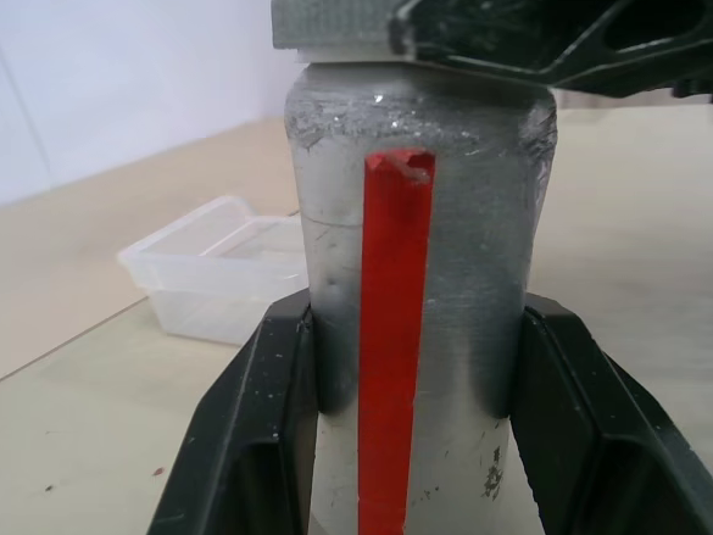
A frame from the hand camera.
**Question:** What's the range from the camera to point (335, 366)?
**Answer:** Point (335, 366) lies at roughly 82 mm from the camera.

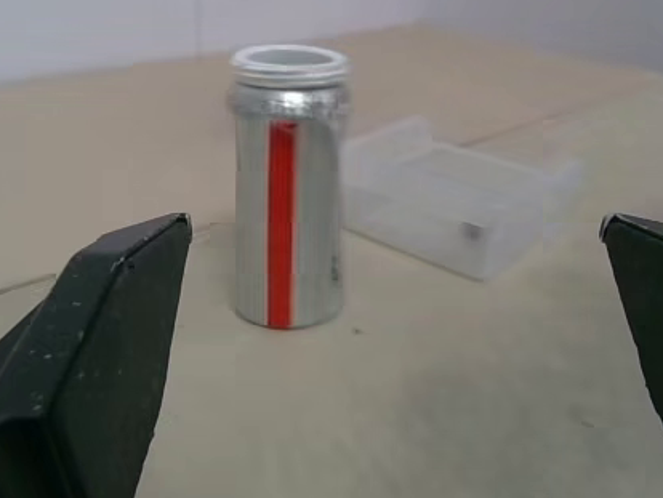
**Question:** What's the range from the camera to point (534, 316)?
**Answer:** Point (534, 316) lies at roughly 276 mm from the camera.

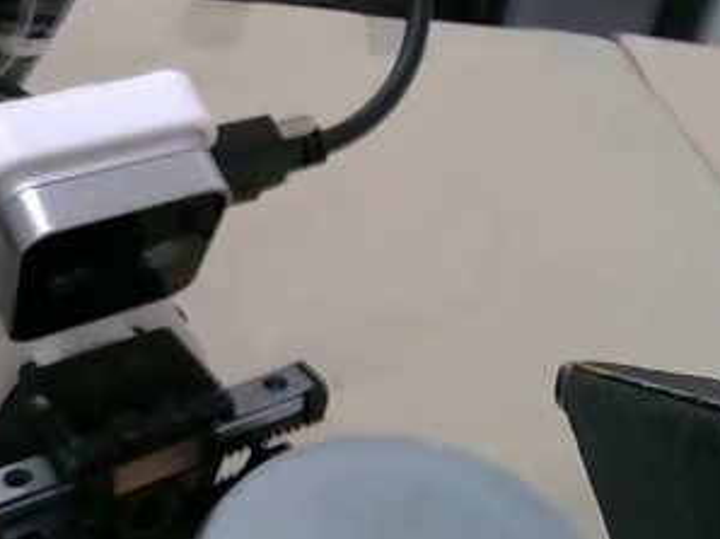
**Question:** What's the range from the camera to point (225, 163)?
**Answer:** Point (225, 163) lies at roughly 179 mm from the camera.

